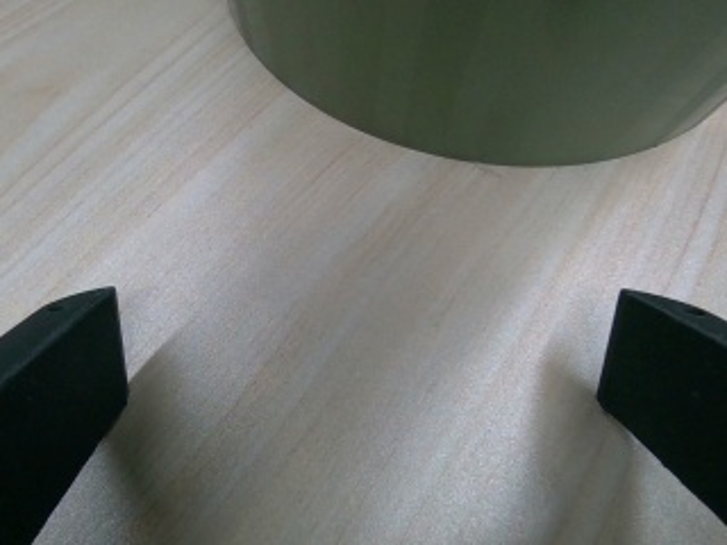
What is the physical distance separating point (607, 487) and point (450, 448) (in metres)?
0.03

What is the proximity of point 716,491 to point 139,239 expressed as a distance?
0.11 meters

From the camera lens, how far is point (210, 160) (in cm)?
12.1

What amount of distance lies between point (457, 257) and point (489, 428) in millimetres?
37

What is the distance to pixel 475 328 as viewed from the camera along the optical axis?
107 millimetres

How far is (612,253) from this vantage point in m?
0.12

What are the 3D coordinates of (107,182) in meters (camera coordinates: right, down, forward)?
(-0.063, -0.022, 0.116)

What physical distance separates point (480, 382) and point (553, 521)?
0.03 meters

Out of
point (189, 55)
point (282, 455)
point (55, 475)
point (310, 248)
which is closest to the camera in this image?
point (55, 475)

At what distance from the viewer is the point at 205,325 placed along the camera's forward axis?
0.10 metres

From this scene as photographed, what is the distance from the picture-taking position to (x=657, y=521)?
0.09 metres

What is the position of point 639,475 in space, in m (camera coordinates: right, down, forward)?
(0.051, 0.038, 0.097)

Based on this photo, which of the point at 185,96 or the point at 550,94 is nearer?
the point at 550,94

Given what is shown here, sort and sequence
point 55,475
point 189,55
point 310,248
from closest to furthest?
1. point 55,475
2. point 310,248
3. point 189,55

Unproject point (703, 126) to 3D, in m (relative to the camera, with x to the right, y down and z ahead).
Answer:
(0.089, -0.039, 0.138)

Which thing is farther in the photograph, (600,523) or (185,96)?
(185,96)

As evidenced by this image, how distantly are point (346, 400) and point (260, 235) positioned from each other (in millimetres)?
43

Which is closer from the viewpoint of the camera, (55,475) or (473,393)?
(55,475)

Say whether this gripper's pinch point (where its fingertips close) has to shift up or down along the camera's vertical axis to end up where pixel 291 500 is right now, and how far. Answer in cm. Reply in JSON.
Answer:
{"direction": "down", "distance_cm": 3.4}

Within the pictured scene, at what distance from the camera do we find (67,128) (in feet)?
0.40

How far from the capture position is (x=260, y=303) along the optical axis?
10.5cm

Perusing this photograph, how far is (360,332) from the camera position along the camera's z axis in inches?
4.11

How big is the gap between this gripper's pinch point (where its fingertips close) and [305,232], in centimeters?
2.1

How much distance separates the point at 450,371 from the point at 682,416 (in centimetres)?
3.9

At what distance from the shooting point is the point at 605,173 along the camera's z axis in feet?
0.42

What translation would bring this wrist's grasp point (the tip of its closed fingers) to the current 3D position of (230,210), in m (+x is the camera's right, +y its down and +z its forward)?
(-0.031, -0.022, 0.001)

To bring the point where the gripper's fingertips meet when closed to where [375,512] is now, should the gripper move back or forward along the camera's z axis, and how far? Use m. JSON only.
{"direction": "back", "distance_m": 0.025}
